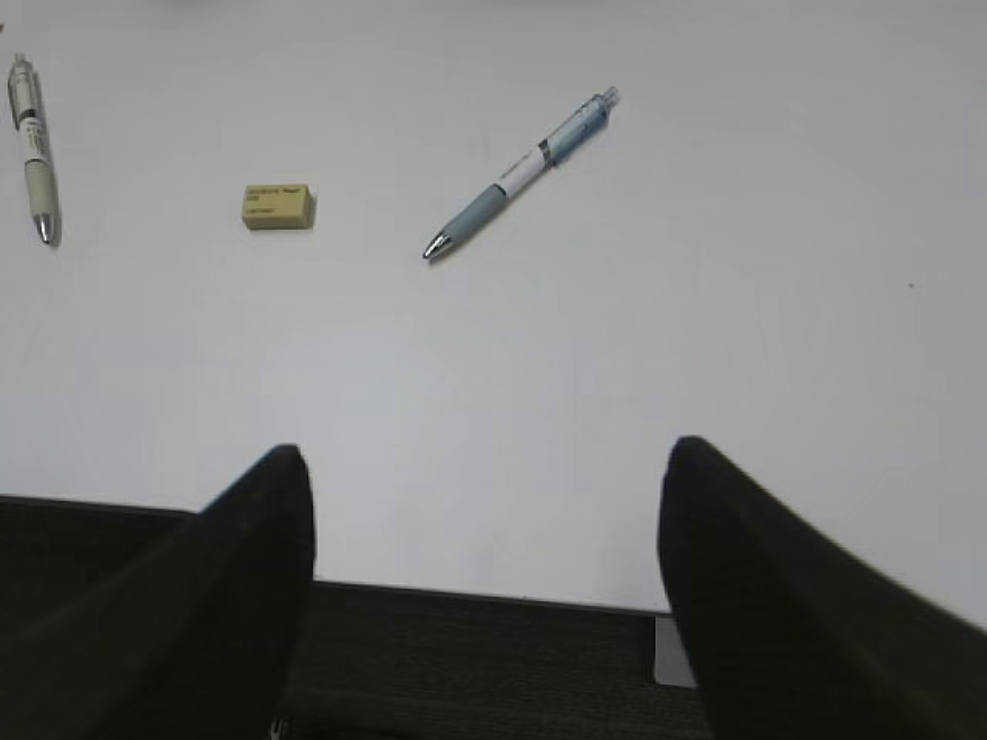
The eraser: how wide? 23 millimetres
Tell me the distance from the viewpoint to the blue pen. 389 millimetres
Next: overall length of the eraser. 36 millimetres
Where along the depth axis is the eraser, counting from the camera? 386 millimetres
